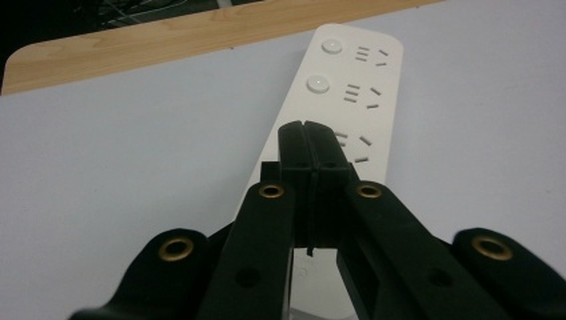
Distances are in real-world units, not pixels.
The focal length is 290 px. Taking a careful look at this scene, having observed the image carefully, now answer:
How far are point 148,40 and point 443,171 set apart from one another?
29.4cm

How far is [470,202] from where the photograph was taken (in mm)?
183

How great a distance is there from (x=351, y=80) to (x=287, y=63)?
75mm

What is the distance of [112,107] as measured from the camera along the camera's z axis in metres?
0.217

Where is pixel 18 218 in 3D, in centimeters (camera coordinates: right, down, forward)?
(-15.6, 3.4, 16.9)

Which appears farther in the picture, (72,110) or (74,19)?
(74,19)

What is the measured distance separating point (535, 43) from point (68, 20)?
1.471 m

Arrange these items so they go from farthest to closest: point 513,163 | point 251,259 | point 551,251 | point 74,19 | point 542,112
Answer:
point 74,19, point 542,112, point 513,163, point 551,251, point 251,259

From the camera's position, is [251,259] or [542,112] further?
[542,112]

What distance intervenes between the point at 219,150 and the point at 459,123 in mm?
180

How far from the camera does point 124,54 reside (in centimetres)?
28.2

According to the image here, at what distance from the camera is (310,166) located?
84 mm

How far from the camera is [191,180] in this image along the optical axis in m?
0.185

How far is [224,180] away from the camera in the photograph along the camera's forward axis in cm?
18.5

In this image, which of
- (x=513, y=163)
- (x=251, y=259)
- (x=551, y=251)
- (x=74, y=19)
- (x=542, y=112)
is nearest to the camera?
(x=251, y=259)

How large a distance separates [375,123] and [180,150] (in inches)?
5.07

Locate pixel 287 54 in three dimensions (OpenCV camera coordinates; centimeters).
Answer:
(0.4, -9.4, 25.6)

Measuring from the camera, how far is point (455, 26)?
289 mm

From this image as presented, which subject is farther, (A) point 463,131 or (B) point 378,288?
(A) point 463,131

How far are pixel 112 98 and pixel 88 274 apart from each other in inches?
5.21

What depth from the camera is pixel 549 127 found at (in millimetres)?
218

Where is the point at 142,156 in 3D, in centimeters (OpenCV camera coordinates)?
(-9.5, -0.2, 19.4)

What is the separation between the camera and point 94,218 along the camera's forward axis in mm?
169
